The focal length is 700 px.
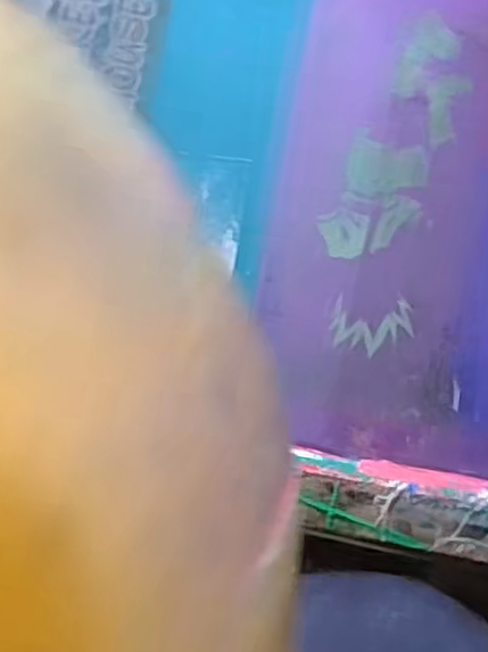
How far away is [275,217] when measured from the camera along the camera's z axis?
1.413 feet

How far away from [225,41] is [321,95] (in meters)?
0.071

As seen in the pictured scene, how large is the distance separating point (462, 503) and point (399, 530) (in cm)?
3.7

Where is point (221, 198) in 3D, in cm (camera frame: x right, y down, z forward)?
(-1.4, -8.1, 43.4)

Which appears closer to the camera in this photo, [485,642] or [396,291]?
[485,642]

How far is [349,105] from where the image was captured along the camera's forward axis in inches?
16.55

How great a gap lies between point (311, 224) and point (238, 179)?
5.5cm

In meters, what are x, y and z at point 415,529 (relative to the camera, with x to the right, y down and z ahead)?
(0.095, 0.109, 0.390)

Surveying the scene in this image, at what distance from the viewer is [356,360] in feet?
1.403

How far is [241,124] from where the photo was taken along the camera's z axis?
1.421ft

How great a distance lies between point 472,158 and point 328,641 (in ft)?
0.902

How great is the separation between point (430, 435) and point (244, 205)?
7.13 inches

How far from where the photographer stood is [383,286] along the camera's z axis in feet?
1.387

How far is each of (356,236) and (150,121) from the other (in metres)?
0.149

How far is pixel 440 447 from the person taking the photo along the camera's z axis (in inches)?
16.61

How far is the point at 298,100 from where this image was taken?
16.84 inches

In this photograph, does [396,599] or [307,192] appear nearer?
[396,599]

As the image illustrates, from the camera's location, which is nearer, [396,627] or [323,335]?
[396,627]

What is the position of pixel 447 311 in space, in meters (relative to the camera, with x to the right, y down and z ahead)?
(0.125, -0.010, 0.419)

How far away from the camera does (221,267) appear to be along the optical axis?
435 mm

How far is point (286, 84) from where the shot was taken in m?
0.428
